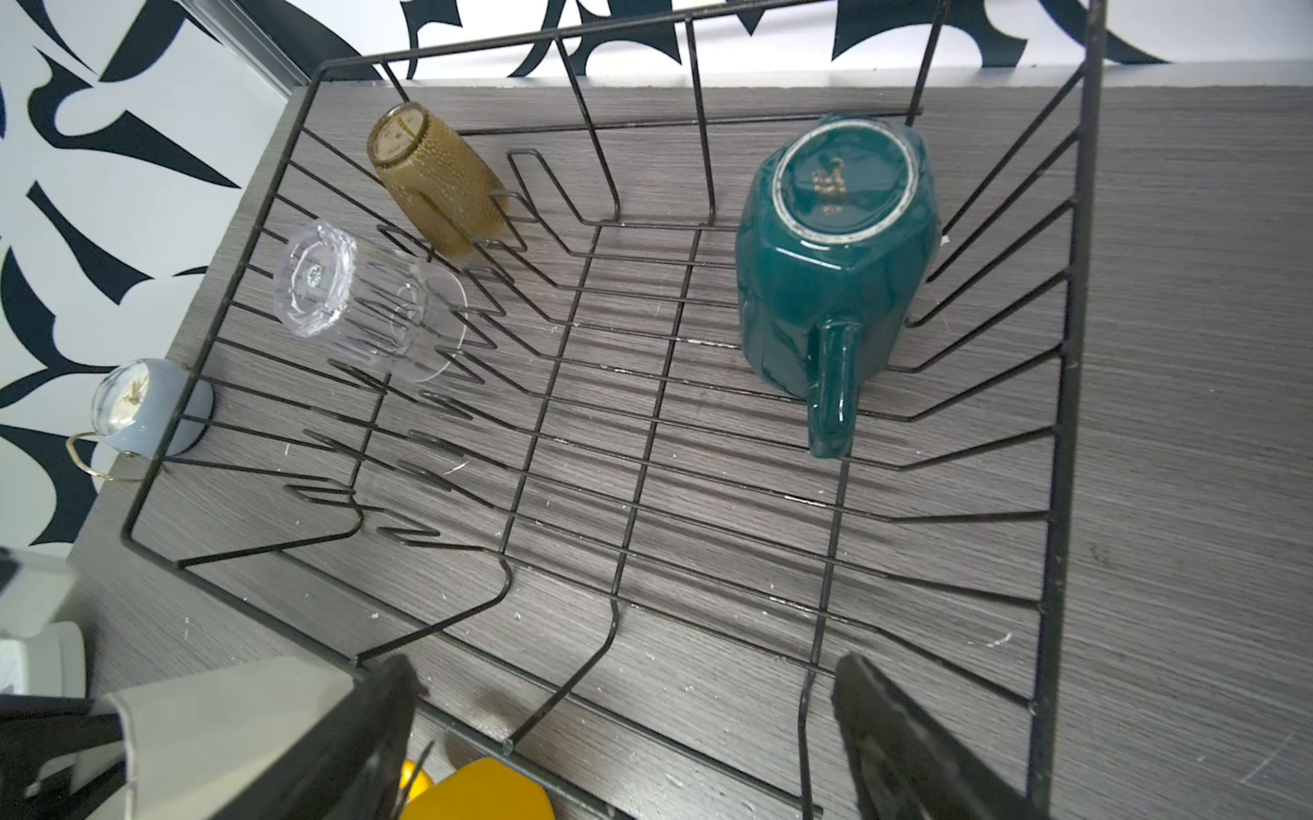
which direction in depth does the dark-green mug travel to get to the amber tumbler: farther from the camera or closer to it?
Farther
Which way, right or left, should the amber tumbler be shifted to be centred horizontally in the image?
Right
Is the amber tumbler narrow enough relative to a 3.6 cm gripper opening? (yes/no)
No
